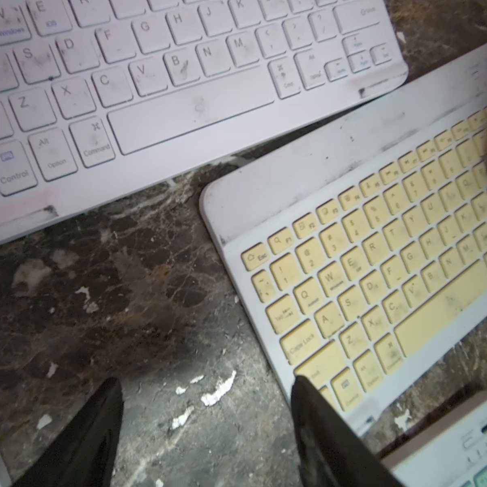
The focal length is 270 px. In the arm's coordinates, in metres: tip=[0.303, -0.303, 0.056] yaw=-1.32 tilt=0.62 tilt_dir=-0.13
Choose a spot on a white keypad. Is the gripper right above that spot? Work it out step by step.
White keypad: pixel (115, 83)
Spot straight below the gripper: (183, 355)
Error right in the picture ≈ -0.035 m
Error up in the picture ≈ 0.118 m
Picture right, in the arm's axes = (cos(yaw), sin(yaw)) = (cos(-1.32), sin(-1.32)) = (0.248, -0.969)
Picture up, in the arm's axes = (-sin(yaw), cos(yaw)) = (0.969, 0.248)
Move = error right × picture right + error up × picture up = -0.035 × (0.248, -0.969) + 0.118 × (0.969, 0.248) = (0.106, 0.063) m
Target = tip + move = (0.303, -0.303) + (0.106, 0.063) = (0.409, -0.240) m
Distance to move = √(0.106² + 0.063²) = 0.123 m
Lined up (within 0.02 m)? 0.123 ≥ 0.02, so no
